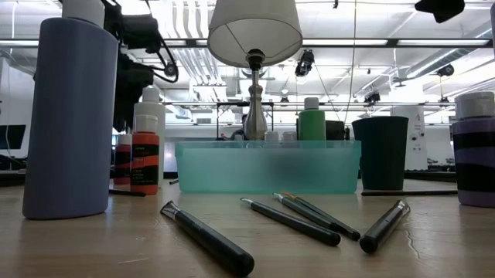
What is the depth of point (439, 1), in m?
0.420
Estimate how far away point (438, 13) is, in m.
0.430
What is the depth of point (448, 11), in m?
0.426
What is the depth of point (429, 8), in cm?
41.6
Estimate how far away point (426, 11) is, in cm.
42.2
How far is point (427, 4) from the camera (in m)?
0.416
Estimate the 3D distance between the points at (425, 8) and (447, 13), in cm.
5.2
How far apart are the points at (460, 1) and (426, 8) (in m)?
0.080
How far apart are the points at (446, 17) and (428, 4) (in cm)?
6.0
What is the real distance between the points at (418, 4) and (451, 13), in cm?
6.9
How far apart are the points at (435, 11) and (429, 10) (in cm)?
1.1
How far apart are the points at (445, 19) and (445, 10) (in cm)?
4.2
